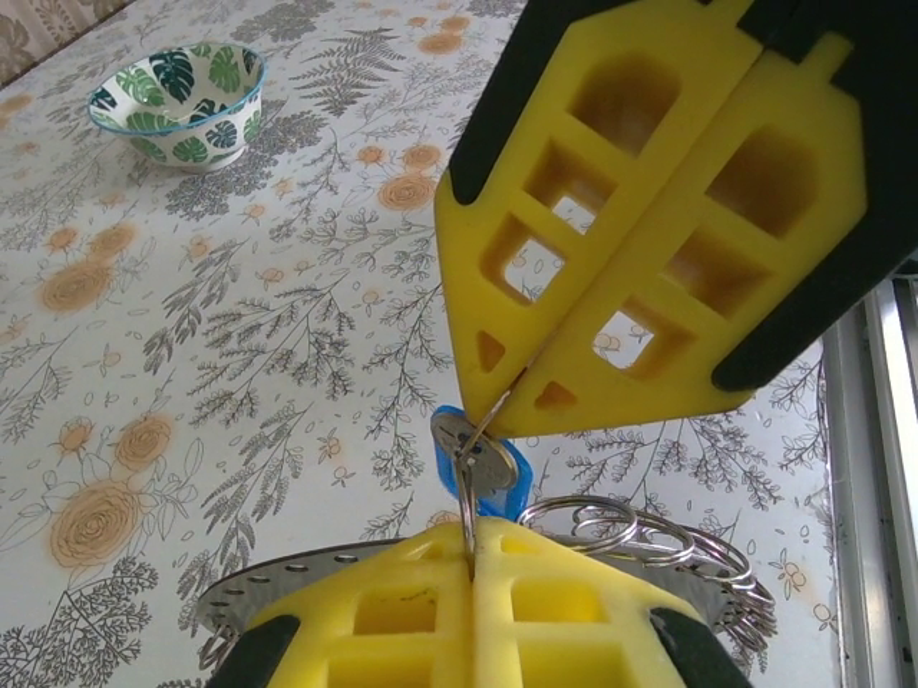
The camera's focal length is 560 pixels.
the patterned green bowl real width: 11.9 cm
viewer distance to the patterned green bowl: 43.9 cm
